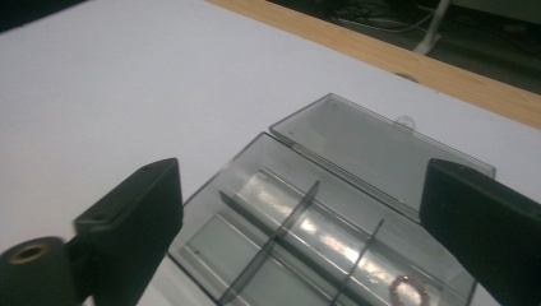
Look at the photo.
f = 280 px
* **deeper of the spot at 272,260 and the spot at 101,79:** The spot at 101,79
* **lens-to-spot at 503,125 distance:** 0.304 meters
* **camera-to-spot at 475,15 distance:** 1.655 meters
